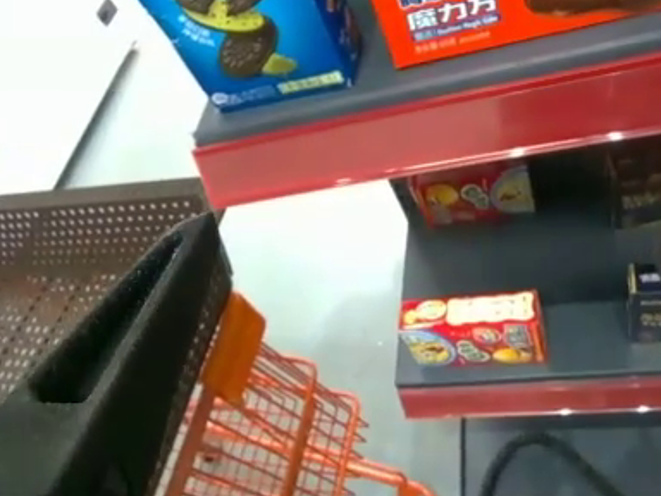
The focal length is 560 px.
Figure out the depth difference between the spot at pixel (229, 317) and the closer spot at pixel (500, 18)
Answer in a sentence.

The spot at pixel (229, 317) is 23.3 cm farther back.

how much farther is the spot at pixel (625, 205) compared to the spot at pixel (465, 159)
Tell me briefly.

36.5 cm, approximately.

Tell me the depth offset from the spot at pixel (255, 193) to the spot at pixel (506, 460). Answer in a sentence.

It's 71.2 cm farther away.

